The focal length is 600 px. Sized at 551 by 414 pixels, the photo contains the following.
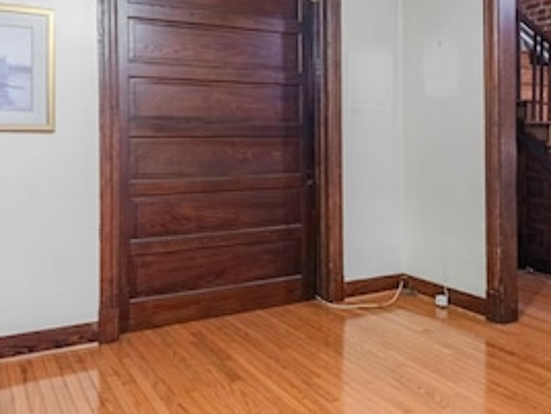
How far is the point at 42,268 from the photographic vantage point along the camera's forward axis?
131 inches

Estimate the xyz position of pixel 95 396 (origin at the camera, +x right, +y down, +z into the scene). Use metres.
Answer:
(-0.76, 0.81, 2.80)

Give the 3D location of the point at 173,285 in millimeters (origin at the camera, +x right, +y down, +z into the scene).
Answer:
(-601, 462, 3832)

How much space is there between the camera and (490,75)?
3.47 meters

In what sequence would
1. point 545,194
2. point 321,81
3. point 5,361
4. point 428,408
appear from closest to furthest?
1. point 428,408
2. point 5,361
3. point 321,81
4. point 545,194

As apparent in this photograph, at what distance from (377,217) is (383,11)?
4.84 ft

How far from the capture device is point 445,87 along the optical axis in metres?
3.87

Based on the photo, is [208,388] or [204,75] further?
[204,75]

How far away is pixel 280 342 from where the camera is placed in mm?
3418

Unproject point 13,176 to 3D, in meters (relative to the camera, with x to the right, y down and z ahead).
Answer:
(-1.32, -0.17, 3.22)

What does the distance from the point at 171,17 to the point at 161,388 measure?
2119mm

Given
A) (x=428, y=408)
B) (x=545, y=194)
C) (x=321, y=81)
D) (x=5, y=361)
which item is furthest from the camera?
(x=545, y=194)

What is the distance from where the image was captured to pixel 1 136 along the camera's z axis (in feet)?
10.4

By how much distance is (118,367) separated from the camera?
314 cm

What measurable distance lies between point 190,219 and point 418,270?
1.66m

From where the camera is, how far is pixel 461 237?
387 centimetres

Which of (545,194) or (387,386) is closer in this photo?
(387,386)

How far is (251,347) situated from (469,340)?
47.1 inches

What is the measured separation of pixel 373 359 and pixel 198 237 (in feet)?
4.48

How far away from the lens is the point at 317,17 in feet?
13.1

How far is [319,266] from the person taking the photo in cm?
419

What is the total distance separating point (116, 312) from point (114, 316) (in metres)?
0.03

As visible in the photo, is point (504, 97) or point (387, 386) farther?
point (504, 97)
